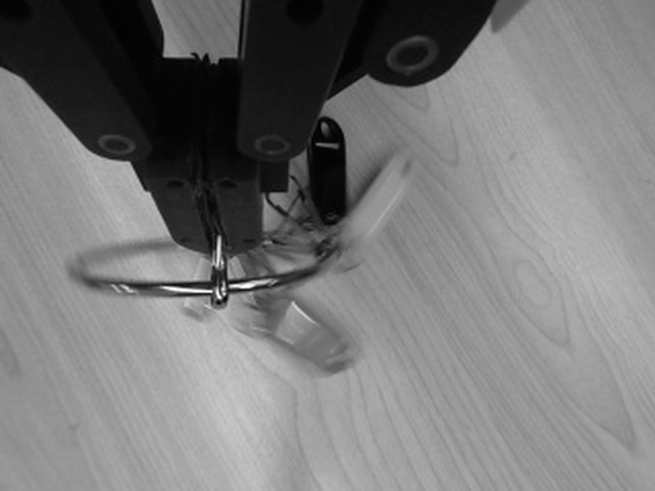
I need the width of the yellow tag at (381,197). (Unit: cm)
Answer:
1.5 centimetres
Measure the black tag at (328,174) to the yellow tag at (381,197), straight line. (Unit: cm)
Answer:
2.6 centimetres
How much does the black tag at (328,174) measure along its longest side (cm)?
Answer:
4.8 centimetres
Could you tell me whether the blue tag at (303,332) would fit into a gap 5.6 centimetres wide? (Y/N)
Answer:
Y
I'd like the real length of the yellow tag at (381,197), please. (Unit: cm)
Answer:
4.9 centimetres
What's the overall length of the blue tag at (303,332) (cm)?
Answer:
5.0 centimetres
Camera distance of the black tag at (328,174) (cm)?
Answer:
19.6 centimetres
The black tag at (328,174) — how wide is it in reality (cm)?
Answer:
1.5 centimetres
